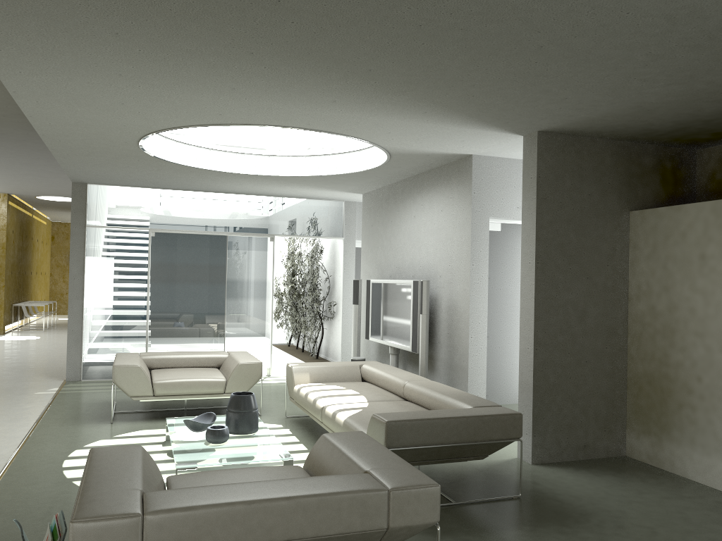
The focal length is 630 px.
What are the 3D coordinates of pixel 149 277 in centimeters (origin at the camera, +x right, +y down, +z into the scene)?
(-297, 9, 876)

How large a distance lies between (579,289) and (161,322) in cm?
592

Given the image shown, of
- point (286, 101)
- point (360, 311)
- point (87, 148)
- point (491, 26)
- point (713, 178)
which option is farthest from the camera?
point (360, 311)

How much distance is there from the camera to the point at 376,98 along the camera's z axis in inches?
169

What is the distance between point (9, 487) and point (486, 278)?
4.29m

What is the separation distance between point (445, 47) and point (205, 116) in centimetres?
227

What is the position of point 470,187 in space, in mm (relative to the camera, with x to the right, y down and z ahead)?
(1066, -806, 6082)

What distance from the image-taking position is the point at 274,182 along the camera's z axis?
8.14 m

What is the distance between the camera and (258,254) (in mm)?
9303

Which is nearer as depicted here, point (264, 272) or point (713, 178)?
point (713, 178)

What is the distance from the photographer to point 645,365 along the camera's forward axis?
5174 mm

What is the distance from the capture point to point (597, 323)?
5.27 m

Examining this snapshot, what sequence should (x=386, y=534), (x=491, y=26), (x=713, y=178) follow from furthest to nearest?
(x=713, y=178) → (x=491, y=26) → (x=386, y=534)

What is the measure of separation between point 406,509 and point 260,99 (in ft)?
9.64

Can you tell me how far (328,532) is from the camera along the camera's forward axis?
2538mm

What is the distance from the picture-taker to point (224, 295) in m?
9.14

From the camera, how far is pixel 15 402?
6988 millimetres

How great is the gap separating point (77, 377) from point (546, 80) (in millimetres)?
7316

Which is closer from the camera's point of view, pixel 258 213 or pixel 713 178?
pixel 713 178

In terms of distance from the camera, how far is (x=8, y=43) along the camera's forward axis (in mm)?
3408

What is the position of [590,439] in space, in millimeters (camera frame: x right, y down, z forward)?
(1920, 1419, 5231)

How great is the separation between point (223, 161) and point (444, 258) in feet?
9.31

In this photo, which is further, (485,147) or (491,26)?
(485,147)
